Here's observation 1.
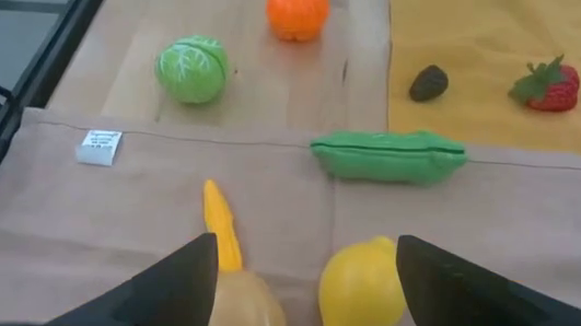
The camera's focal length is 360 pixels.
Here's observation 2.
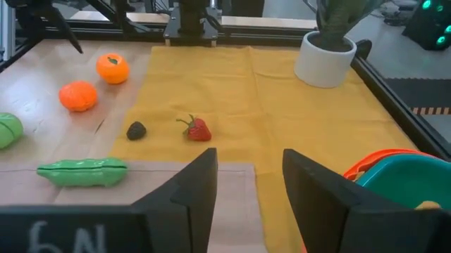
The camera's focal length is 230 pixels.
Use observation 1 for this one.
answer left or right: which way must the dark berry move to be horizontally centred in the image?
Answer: Left.
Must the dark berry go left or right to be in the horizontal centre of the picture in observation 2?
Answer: Right.
